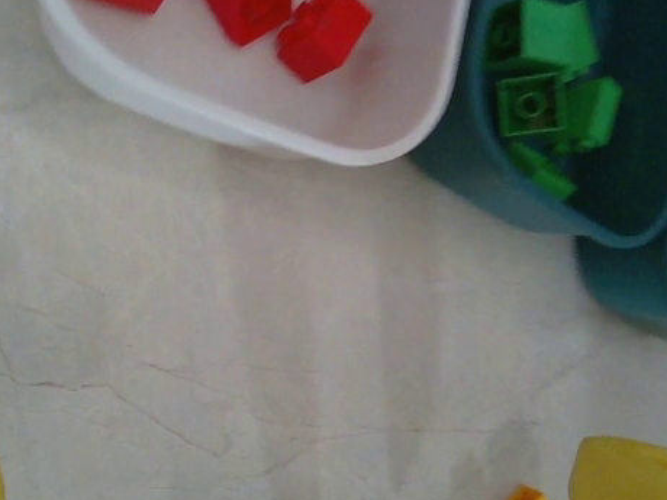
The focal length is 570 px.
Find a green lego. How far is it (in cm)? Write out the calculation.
Position in the image: (531, 100)
Endpoints: (497, 108), (565, 102)
Apparent size = √((565 − 497)² + (108 − 102)²) = 68 px
Physical size ≈ 3.5 cm
Depth = focal length × physical size ÷ apparent size = 570 × 3.5 ÷ 68 = 29.3 cm
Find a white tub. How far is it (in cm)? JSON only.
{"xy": [167, 64], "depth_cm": 24.1}
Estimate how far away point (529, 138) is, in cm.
33.1
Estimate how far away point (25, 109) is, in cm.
21.5
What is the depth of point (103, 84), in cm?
21.3
